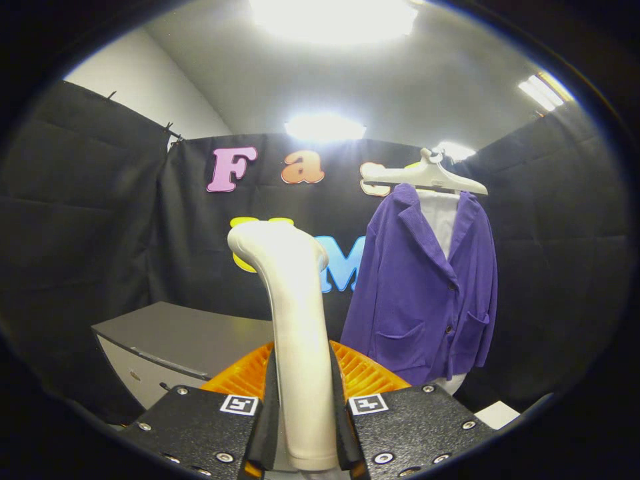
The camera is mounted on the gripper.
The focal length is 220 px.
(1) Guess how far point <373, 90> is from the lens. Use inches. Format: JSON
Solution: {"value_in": 71.2}
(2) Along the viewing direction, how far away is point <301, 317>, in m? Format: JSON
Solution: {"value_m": 0.124}
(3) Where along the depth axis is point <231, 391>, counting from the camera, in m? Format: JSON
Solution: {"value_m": 0.068}
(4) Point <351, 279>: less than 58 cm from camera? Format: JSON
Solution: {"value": false}
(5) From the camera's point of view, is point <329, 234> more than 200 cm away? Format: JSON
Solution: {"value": false}
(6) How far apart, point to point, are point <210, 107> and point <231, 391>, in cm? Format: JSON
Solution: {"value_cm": 267.6}
